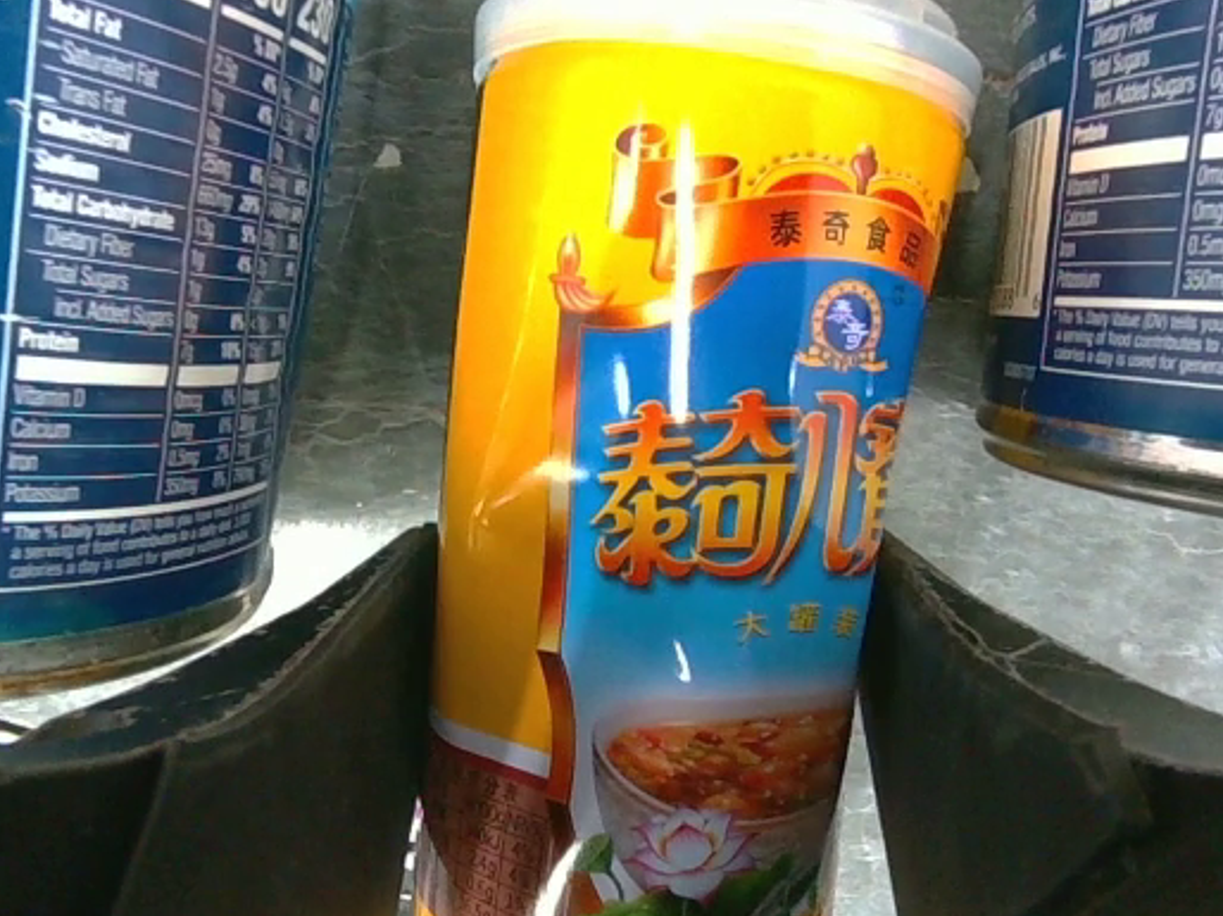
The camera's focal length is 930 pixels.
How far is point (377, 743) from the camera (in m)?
0.110
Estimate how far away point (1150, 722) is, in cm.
7.5
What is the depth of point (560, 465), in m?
0.099
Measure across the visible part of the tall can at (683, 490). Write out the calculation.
Real size ≈ 5.1 cm
Edge pixels: (445, 473), (884, 505)
Size in the image = √((884 - 445)² + (505 - 473)²) = 440 px
